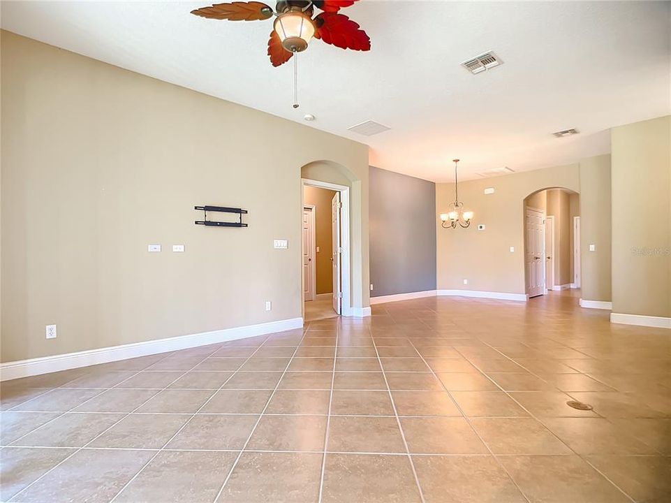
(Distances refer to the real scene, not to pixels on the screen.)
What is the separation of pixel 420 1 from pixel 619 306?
17.1 ft

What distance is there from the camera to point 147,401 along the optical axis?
2.24 metres

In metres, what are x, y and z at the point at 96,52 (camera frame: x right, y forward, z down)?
(-2.31, 2.91, -1.92)

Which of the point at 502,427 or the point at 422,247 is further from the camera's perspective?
the point at 422,247

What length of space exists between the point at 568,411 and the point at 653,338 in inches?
116

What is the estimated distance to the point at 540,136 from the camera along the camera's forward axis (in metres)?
5.00

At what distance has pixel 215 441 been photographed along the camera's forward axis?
1.74 meters

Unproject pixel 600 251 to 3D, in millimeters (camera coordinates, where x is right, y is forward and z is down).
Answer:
(5271, 5965, -7)

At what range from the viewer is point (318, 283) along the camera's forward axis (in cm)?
761

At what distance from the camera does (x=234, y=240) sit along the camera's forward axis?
3.90 metres

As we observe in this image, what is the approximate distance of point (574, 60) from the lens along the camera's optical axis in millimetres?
2967

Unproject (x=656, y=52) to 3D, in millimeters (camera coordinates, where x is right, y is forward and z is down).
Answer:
(3069, 2869, -1898)

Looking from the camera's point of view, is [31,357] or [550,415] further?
[31,357]

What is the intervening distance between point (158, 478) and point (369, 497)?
3.30ft

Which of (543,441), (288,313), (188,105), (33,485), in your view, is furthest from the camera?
(288,313)

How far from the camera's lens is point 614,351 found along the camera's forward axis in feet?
10.9

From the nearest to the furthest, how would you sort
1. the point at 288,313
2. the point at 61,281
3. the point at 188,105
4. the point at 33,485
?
1. the point at 33,485
2. the point at 61,281
3. the point at 188,105
4. the point at 288,313

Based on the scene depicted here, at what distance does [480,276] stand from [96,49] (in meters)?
8.26

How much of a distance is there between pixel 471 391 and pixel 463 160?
520 cm

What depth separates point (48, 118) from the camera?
280 cm

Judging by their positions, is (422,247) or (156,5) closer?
(156,5)

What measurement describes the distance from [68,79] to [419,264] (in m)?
7.12

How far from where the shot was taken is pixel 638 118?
4336 millimetres
